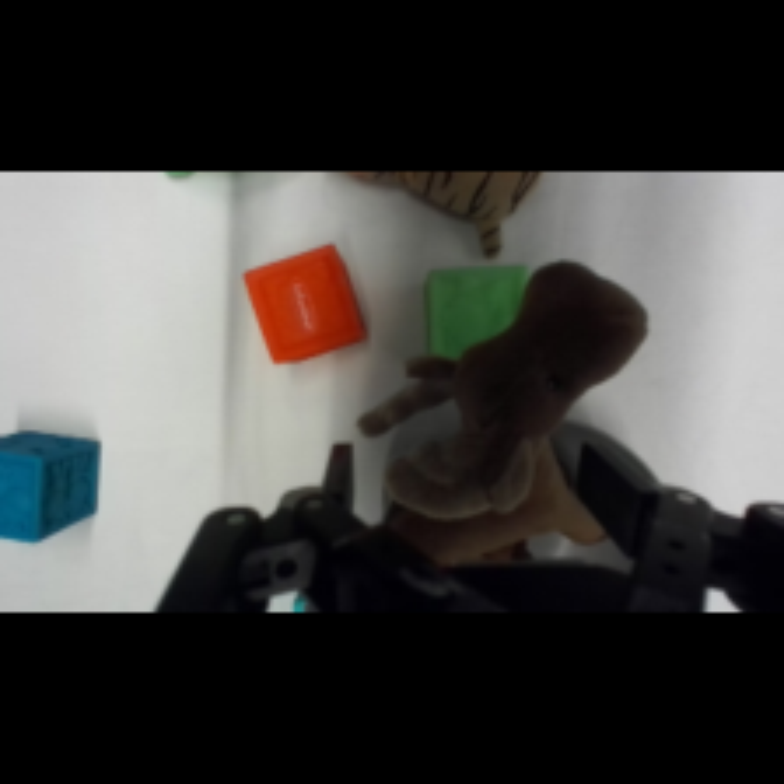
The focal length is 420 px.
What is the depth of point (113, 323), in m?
0.296
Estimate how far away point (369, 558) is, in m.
0.081
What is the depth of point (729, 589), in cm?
10.6
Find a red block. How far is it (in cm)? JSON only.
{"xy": [302, 302], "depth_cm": 24.1}
